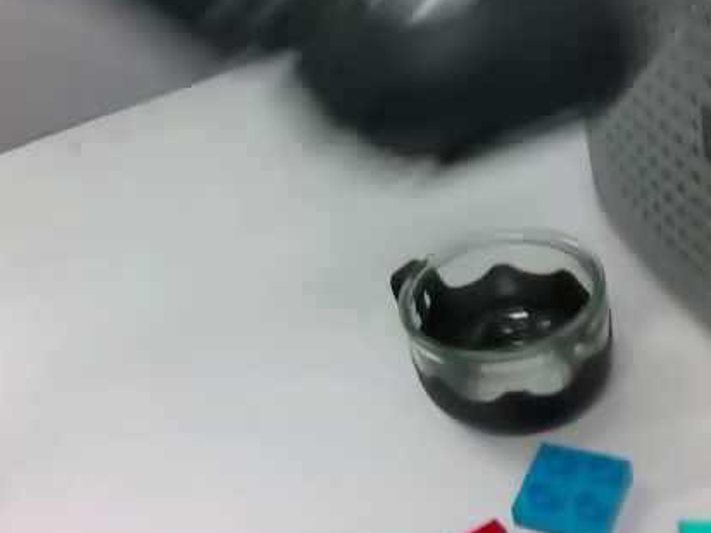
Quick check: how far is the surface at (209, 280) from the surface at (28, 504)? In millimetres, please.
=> About 143 mm.
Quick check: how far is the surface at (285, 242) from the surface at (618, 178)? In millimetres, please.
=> About 176 mm.
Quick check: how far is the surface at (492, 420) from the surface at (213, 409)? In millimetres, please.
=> About 127 mm.
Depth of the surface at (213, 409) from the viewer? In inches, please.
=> About 17.6 in.
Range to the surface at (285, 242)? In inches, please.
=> About 20.9 in.
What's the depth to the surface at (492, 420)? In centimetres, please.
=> About 38.3 cm.
